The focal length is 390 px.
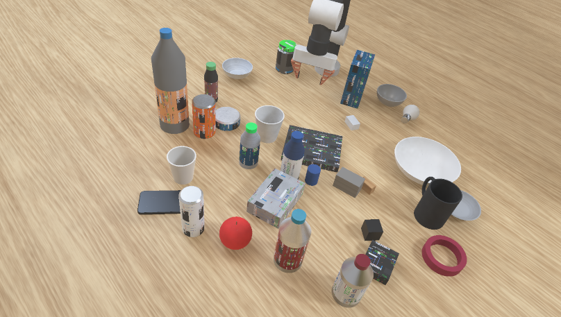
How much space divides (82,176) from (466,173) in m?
1.100

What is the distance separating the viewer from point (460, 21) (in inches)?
78.90

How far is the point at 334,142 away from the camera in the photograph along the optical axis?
120.5cm

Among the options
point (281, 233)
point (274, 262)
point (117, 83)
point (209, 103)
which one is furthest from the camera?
point (117, 83)

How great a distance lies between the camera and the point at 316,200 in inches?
41.92

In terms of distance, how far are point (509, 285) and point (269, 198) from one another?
2.015 feet

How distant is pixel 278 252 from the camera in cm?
86.9

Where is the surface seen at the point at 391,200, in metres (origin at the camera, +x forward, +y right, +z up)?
(1.096, 0.310, -0.118)

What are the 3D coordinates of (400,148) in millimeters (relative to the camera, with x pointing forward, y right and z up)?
(1213, 370, 30)

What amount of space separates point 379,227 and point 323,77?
0.489 m

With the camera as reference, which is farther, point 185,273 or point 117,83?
point 117,83

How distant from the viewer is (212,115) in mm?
1130

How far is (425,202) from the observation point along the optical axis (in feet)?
3.320

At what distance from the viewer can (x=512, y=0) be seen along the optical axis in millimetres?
2294

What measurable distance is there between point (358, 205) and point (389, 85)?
56.8 cm

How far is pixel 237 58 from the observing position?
1.447 m

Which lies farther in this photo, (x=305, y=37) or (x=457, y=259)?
(x=305, y=37)
